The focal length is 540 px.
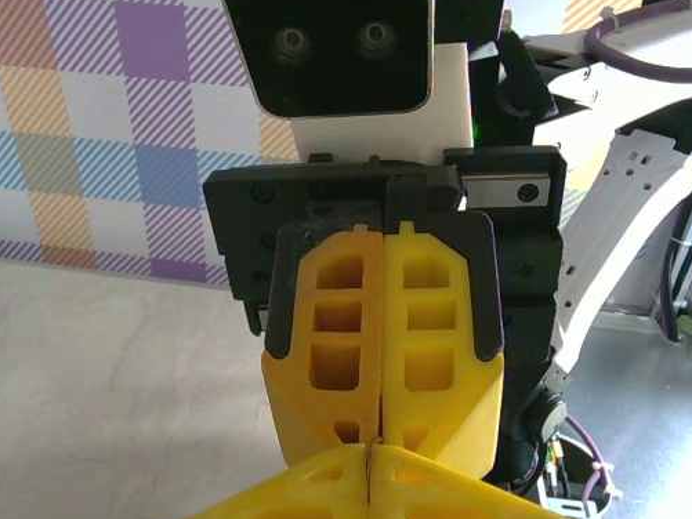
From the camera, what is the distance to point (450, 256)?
0.124 meters

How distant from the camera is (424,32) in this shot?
11.6cm

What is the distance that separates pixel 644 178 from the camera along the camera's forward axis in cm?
38.6

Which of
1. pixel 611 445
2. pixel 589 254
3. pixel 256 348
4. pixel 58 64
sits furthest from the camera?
pixel 58 64

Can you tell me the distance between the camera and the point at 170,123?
2.389 feet

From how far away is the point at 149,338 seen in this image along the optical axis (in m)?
0.640

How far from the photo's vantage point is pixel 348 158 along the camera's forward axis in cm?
16.4

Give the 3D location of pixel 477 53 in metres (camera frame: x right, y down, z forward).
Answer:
(0.056, -0.088, 0.231)

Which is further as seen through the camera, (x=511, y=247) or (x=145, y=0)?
(x=145, y=0)

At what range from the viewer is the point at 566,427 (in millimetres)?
548

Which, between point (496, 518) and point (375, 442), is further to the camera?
point (375, 442)

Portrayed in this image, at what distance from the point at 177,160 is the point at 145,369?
30.0 centimetres

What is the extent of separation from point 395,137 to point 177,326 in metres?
0.564

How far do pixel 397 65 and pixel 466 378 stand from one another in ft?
0.232

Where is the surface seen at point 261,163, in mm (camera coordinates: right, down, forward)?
(-113, -129, 737)

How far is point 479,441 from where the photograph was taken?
108 mm

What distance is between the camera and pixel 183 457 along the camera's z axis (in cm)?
49.4

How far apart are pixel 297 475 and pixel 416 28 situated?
0.300 feet

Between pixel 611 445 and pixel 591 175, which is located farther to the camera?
pixel 591 175

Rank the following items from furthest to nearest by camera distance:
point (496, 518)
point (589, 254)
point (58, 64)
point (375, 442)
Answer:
point (58, 64) > point (589, 254) > point (375, 442) > point (496, 518)

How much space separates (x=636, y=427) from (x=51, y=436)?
579 millimetres

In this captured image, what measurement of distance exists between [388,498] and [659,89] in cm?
34.8

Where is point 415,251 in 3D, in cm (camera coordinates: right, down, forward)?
(1.6, -0.2, 12.5)
